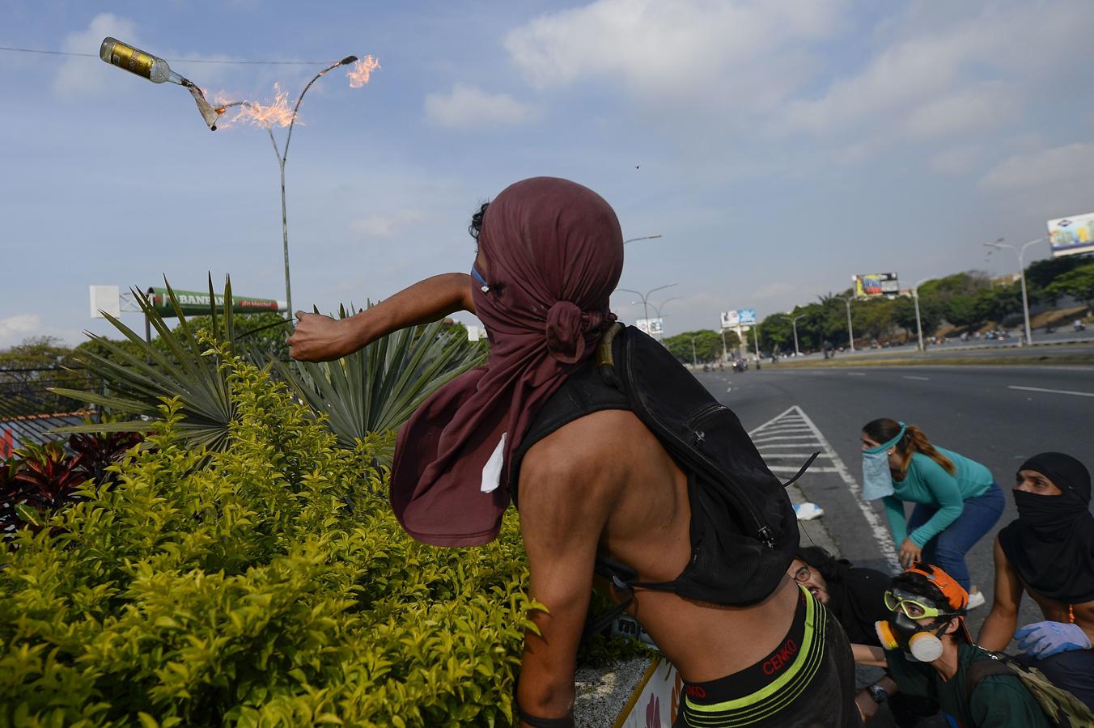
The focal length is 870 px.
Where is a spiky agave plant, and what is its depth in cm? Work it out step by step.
Position in the image: (324, 385)
Endpoints: (58, 391), (481, 358)
Apparent size = sqrt((481 - 58)**2 + (391 - 358)**2) = 424 px
Physical size ~ 110.6 cm
Depth = focal length * physical size / apparent size = 870 * 110.6 / 424 = 226.9 cm
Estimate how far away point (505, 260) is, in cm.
91.8
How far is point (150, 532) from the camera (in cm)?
96.4
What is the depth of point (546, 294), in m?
0.912
